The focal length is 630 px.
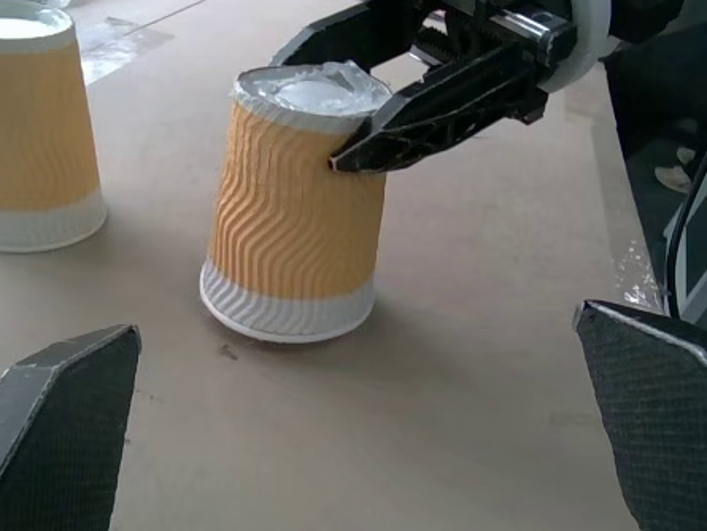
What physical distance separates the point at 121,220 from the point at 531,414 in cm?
19.6

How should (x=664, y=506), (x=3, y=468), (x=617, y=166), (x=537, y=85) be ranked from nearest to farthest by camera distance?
(x=3, y=468), (x=664, y=506), (x=537, y=85), (x=617, y=166)

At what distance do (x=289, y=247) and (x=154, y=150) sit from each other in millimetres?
161

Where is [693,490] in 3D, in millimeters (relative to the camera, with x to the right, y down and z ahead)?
(39, 26, 74)

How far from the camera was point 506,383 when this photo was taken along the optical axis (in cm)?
25.0

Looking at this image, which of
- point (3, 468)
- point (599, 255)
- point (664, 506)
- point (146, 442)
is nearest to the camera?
point (3, 468)

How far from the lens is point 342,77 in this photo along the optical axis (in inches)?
8.98

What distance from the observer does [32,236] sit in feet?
0.836

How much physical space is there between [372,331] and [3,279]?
14.8cm

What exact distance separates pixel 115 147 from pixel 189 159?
0.136 ft

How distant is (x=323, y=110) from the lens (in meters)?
0.204

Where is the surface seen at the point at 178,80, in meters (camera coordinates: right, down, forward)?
(-0.121, -0.128, 0.434)

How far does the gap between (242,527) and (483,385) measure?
113 millimetres

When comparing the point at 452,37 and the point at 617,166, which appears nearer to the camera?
the point at 452,37

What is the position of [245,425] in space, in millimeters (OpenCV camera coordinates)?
(-36, 53, 204)

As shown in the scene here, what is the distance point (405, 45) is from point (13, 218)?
17.7 cm

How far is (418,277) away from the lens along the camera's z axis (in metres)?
0.298

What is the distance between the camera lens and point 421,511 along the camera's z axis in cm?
19.1

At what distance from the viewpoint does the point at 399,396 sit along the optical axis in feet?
0.757

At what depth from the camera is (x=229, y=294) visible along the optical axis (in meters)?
0.238

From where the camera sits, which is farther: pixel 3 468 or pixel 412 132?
pixel 412 132

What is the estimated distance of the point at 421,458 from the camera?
208 millimetres

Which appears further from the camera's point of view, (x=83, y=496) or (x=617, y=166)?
(x=617, y=166)
